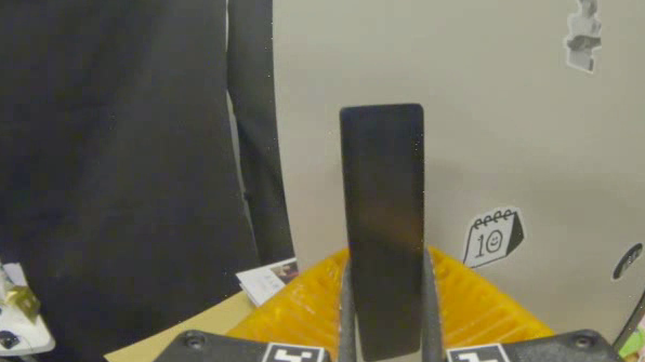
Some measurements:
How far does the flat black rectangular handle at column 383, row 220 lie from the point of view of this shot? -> 135 mm.
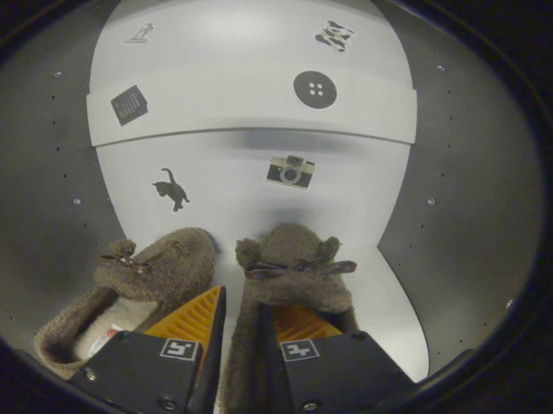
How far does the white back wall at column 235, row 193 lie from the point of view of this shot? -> 199 mm.
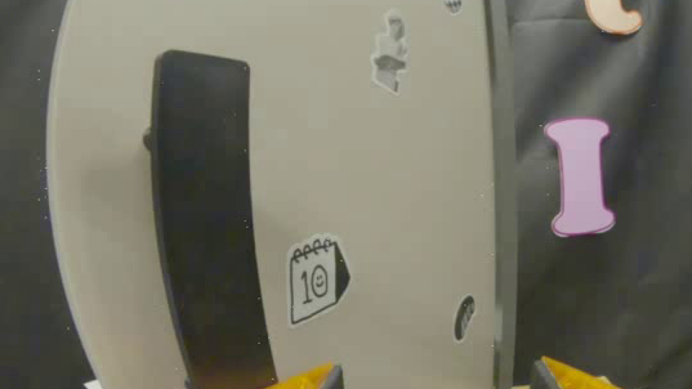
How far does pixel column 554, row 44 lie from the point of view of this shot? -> 866 mm.
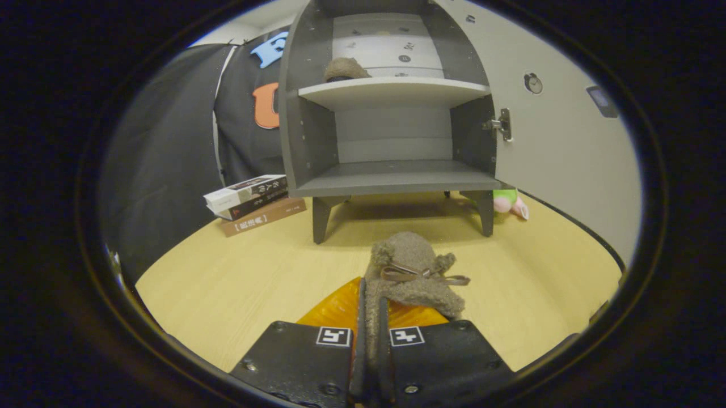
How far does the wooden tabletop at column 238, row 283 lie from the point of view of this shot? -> 225 mm.
